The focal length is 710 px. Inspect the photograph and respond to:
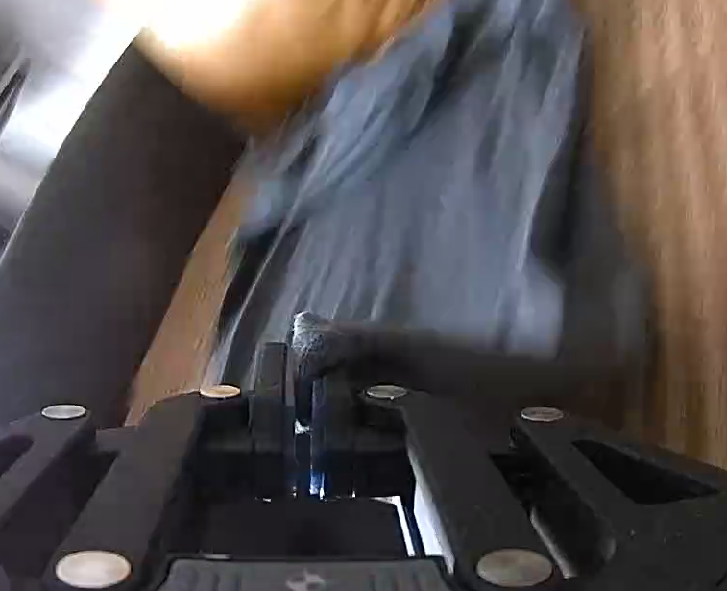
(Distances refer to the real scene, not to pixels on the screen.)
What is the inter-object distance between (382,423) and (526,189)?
0.24m

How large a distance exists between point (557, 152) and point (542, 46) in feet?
0.31

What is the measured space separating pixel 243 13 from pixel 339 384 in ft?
2.37

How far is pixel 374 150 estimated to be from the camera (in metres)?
0.49

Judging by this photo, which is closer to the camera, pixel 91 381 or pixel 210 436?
pixel 210 436

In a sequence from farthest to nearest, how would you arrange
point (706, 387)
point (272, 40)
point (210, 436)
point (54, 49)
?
1. point (54, 49)
2. point (272, 40)
3. point (706, 387)
4. point (210, 436)

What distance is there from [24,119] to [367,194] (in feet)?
3.73

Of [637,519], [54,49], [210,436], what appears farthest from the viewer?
[54,49]

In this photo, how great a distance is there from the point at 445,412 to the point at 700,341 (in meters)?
0.16

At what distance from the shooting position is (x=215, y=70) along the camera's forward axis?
0.85 m

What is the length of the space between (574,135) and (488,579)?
11.28 inches

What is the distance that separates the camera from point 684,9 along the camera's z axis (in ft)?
0.95

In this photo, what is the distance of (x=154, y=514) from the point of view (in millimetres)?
68

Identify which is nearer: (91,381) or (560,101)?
(560,101)

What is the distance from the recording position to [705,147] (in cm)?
25.2

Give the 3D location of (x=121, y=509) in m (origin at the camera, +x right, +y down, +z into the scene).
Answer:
(-0.024, 0.023, 0.068)

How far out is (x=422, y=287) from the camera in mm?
369

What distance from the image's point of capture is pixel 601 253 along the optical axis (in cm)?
27.5

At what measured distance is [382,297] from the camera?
39.7 centimetres

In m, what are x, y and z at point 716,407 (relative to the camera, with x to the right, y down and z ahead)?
(0.113, 0.038, 0.207)

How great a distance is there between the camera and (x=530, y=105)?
354 mm

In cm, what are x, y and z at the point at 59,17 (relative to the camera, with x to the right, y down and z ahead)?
(-52.5, -47.1, 108.2)

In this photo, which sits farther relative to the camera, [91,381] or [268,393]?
[91,381]
